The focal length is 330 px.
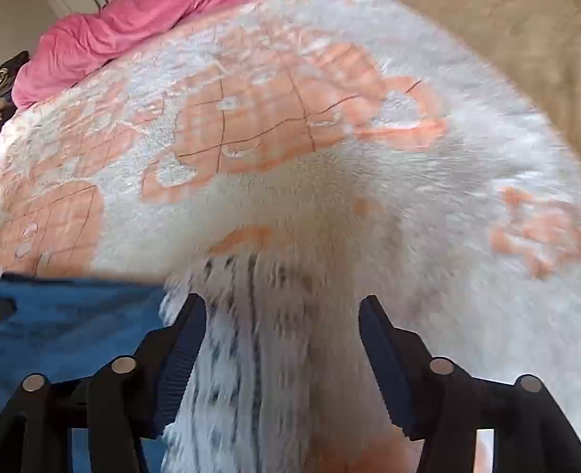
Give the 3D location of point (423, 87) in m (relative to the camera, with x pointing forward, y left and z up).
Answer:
(0.212, -0.102, 0.111)

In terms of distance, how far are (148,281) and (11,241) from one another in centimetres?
28.6

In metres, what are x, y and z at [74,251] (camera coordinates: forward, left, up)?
(0.243, 0.191, -0.016)

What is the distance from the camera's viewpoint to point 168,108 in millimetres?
326

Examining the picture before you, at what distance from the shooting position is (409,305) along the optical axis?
13.4 centimetres

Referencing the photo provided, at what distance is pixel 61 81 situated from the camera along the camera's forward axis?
0.636 metres

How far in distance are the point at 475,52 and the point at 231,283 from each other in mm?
290

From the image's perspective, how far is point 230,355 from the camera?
0.126 metres

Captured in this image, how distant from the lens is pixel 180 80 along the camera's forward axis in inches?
14.35

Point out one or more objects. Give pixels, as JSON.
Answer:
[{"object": "lace hem", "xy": [254, 376]}]

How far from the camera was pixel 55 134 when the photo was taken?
1.462ft

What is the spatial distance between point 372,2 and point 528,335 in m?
0.436

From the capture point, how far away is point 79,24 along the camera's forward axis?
1.857 feet

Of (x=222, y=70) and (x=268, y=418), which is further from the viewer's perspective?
(x=222, y=70)

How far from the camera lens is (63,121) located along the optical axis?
0.470 metres

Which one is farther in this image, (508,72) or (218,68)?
(218,68)

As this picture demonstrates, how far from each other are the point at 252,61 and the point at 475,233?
11.78 inches
